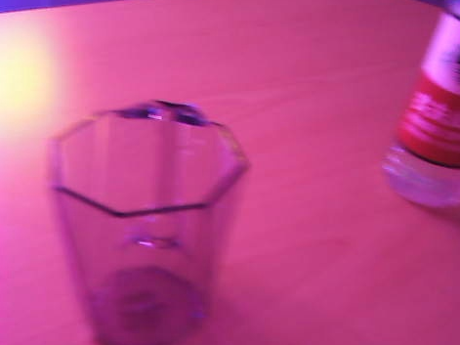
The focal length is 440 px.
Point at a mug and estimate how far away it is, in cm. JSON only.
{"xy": [146, 233], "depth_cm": 15.8}
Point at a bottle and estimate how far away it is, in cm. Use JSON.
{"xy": [444, 115], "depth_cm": 28.6}
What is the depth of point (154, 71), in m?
0.493
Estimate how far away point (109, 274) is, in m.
0.179
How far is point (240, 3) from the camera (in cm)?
71.8
